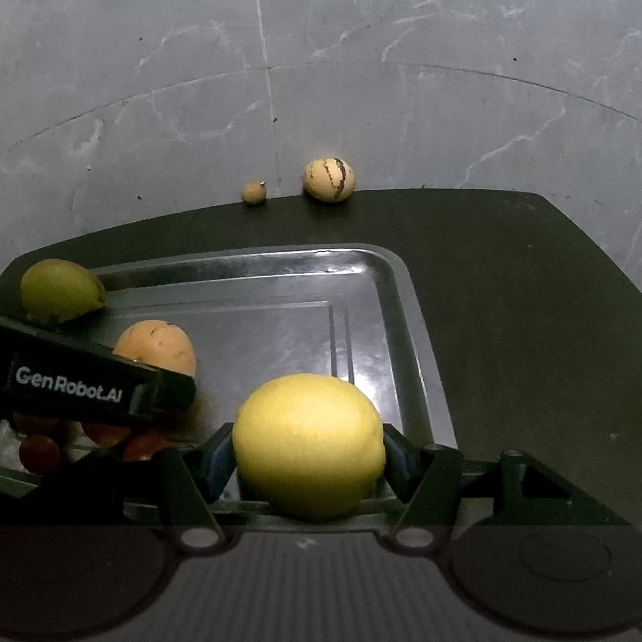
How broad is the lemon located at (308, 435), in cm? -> 4.7 cm.
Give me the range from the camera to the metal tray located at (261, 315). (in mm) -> 223 mm.
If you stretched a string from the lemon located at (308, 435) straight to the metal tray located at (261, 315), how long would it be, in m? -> 0.129 m.
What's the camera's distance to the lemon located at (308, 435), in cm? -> 10.7 cm.
